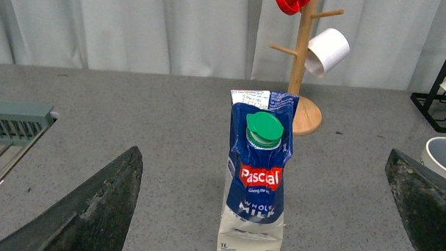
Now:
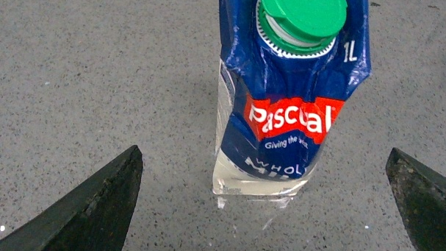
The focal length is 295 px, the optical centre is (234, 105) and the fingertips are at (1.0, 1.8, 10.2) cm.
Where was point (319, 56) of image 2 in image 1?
[272, 149]
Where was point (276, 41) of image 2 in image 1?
[254, 141]
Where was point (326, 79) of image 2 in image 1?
[275, 159]
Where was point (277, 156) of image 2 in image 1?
[254, 197]
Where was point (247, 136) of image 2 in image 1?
[240, 187]
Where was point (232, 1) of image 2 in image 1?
[236, 124]
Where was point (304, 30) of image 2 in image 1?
[264, 137]
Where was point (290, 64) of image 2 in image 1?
[260, 152]
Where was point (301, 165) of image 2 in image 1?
[267, 205]
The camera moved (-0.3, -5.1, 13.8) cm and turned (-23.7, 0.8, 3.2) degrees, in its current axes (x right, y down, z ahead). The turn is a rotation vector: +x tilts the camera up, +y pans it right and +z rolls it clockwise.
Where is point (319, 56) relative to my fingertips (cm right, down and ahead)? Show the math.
In image 1: (272, 149)
Lens distortion: small
With the camera's turn undone = (272, 149) rotated by (23.7, -0.8, -3.2) degrees = (268, 23)
Shift in x = 268 - 319 = -51 px
Pixels from centre = 268 - 234 = 34 px
Depth = (focal length × move right - pixels from centre × move ahead) / shift = (295 × (-0.3) - 34 × 13.8) / (-51) = (-88.5 - 469.2) / (-51) = -557.7 / (-51) = 10.9 cm
Right of the camera = (x - centre x) × depth / focal length = (319 - 234) × 10.9 / 295 = 3.1 cm
Down from the camera = (y - centre y) × depth / focal length = (56 - 105) × 10.9 / 295 = -1.8 cm
From the fingertips = (right, down, depth) - fingertips = (3.1, -1.8, 10.9) - (1.0, 1.8, 10.2) = (2.1, -3.6, 0.7) cm
Would closing now pinch that exact spot? no
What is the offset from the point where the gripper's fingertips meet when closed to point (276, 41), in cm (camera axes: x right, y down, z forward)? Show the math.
In image 1: (254, 141)
Lens distortion: small
With the camera's turn undone = (254, 141) rotated by (23.7, -0.8, -3.2) degrees = (249, 15)
Shift in x = 249 - 276 = -27 px
Pixels from centre = 249 - 234 = 15 px
Depth = (focal length × move right - pixels from centre × move ahead) / shift = (295 × (-0.3) - 15 × 13.8) / (-27) = (-88.5 - 207) / (-27) = -295.5 / (-27) = 10.9 cm
Right of the camera = (x - centre x) × depth / focal length = (276 - 234) × 10.9 / 295 = 1.6 cm
Down from the camera = (y - centre y) × depth / focal length = (41 - 105) × 10.9 / 295 = -2.4 cm
From the fingertips = (right, down, depth) - fingertips = (1.6, -2.4, 10.9) - (1.0, 1.8, 10.2) = (0.6, -4.2, 0.7) cm
Would closing now pinch that exact spot? no
